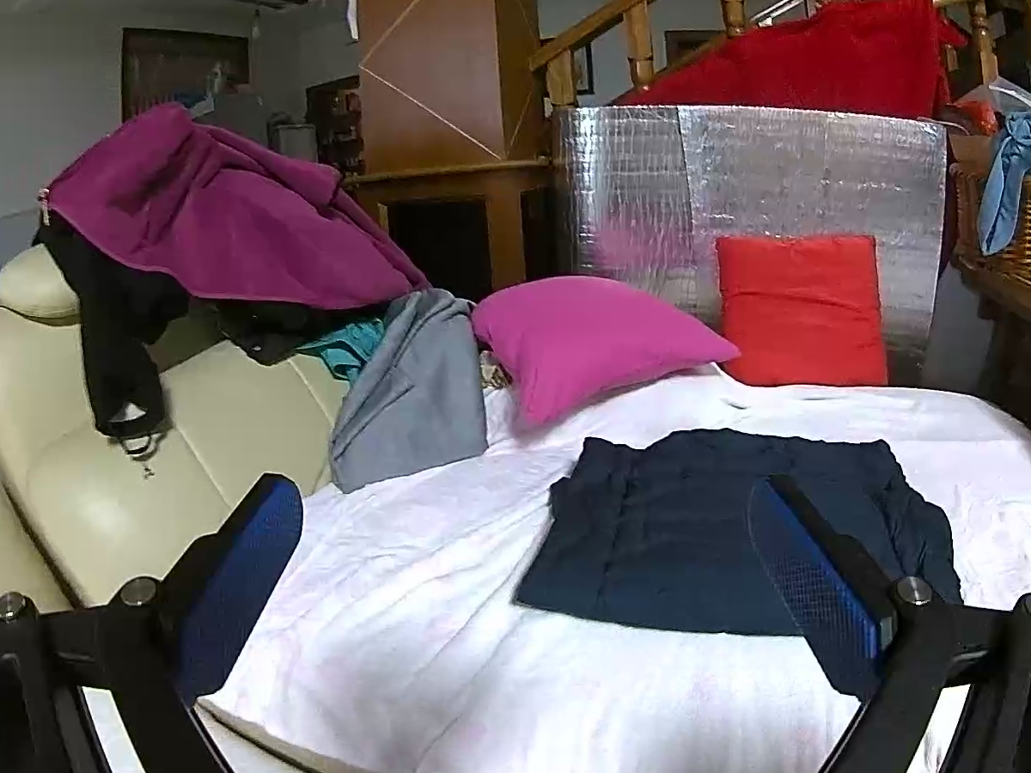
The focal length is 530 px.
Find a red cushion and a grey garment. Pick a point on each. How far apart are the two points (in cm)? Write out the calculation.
Red cushion: at (801, 301), depth ≈ 108.1 cm
Grey garment: at (414, 405), depth ≈ 86.5 cm
Offset across the image ≈ 83.6 cm
Depth offset = 108.1 − 86.5 = 21.6 cm
Distance = √(offset across the image² + depth offset²) = √(83.6² + 21.6²) = 86.3 cm
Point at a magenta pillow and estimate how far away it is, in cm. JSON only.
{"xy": [571, 339], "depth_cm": 84.7}
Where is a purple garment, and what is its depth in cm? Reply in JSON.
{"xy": [237, 219], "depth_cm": 70.0}
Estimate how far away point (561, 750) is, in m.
0.348
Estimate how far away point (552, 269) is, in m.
1.395
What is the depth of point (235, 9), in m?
4.134
